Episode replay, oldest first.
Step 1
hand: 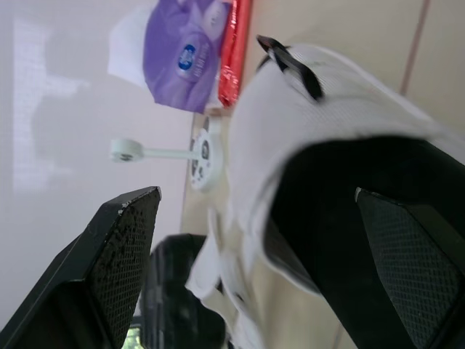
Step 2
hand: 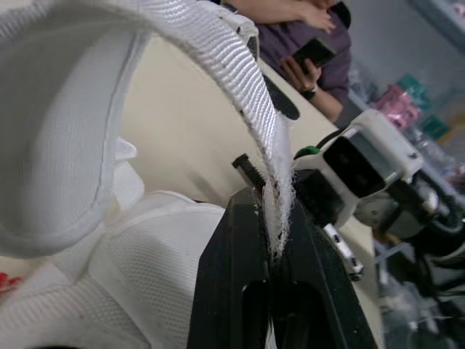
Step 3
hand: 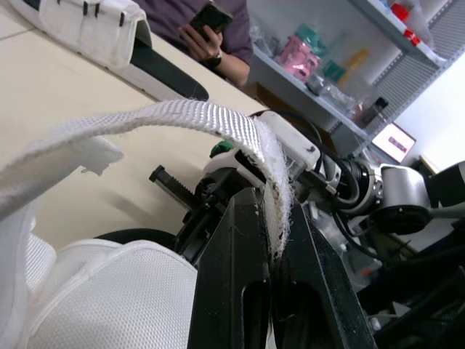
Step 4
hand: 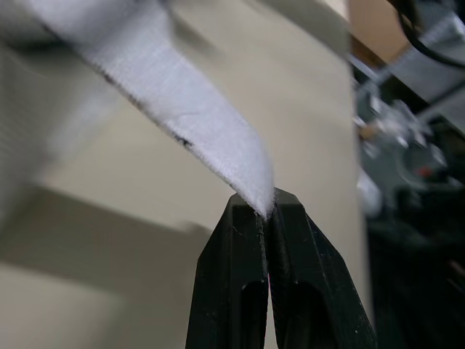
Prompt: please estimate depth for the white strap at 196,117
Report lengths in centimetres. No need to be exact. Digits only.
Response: 6

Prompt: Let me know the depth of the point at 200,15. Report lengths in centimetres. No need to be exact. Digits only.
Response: 18

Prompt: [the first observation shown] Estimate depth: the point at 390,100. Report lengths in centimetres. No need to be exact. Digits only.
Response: 12

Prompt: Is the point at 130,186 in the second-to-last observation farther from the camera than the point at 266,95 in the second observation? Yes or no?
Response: yes

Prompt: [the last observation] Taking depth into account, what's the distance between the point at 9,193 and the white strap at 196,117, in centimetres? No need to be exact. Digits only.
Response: 7

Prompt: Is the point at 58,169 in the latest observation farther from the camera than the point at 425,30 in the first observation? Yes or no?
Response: no

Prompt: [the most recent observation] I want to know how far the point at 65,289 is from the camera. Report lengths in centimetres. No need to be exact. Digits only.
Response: 9

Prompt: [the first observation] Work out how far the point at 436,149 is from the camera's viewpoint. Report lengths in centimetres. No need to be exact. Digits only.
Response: 10

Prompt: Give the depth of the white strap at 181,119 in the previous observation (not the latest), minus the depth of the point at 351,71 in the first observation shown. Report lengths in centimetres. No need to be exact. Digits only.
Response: -8

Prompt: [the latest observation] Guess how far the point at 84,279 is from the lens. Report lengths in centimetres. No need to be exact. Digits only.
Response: 9

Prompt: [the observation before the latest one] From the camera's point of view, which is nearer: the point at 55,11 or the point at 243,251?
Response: point at 243,251

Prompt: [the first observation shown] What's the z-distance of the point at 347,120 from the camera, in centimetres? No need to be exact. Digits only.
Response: 10

